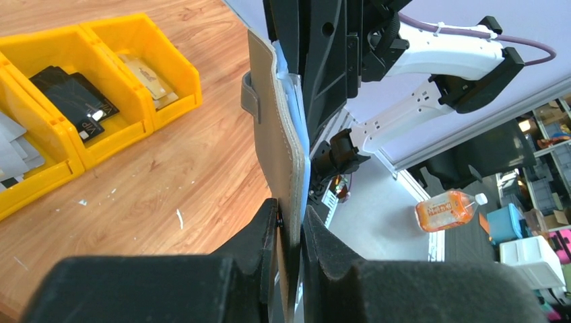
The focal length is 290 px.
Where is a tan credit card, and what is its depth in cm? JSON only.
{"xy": [157, 87], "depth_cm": 53.9}
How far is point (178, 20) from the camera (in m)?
0.664
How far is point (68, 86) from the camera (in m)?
0.436
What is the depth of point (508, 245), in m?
3.483
